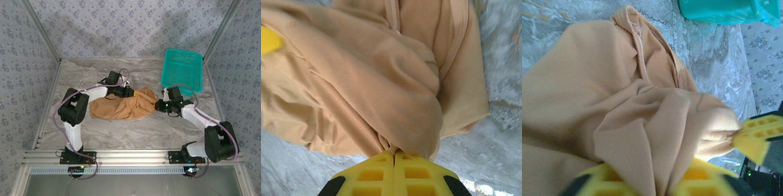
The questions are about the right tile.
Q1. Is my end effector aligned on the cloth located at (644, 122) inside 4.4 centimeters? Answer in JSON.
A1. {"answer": true}

